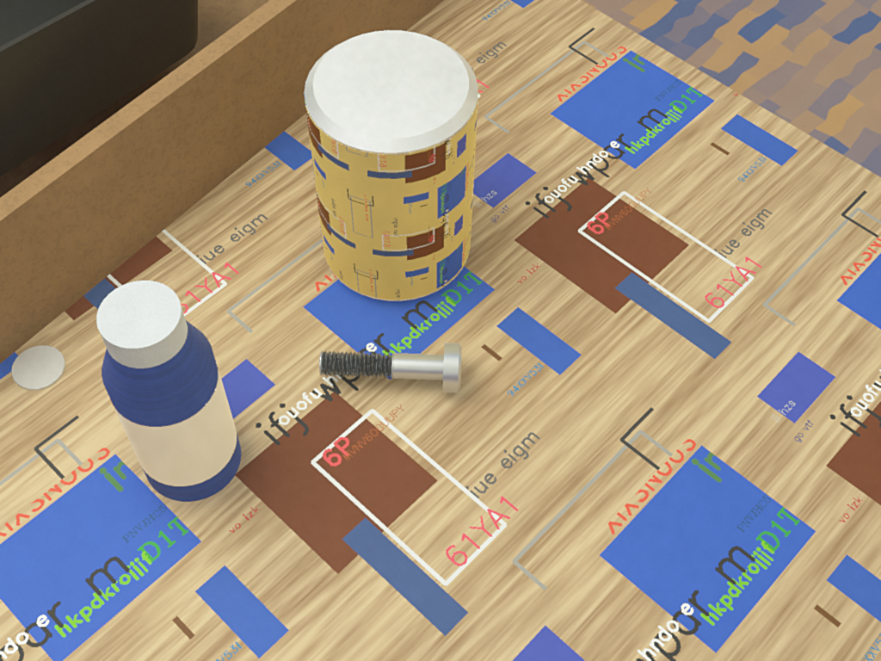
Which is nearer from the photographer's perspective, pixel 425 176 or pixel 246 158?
pixel 425 176

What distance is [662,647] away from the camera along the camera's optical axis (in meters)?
0.44

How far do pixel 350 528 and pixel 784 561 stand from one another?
0.18 m

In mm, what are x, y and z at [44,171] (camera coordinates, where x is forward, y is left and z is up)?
(478, 173, 69)

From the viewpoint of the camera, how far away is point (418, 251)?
500mm

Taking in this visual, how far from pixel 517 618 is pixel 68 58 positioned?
32.0 cm

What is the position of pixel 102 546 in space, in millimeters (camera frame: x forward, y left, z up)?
(459, 142, -91)

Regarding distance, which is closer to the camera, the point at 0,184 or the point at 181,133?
the point at 181,133

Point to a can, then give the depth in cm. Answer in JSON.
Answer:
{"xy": [393, 162], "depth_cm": 44.8}

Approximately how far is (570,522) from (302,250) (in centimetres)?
19.4

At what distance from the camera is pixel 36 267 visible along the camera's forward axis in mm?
495

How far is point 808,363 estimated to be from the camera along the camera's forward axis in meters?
0.52

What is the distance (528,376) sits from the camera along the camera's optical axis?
1.670 ft

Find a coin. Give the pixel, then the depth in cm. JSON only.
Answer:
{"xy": [38, 367], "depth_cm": 50.6}

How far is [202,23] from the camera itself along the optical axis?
642 mm

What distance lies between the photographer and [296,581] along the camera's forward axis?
451 mm

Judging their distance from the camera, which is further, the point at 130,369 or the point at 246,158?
the point at 246,158

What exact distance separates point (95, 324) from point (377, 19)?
23.3 cm

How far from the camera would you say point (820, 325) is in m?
0.53
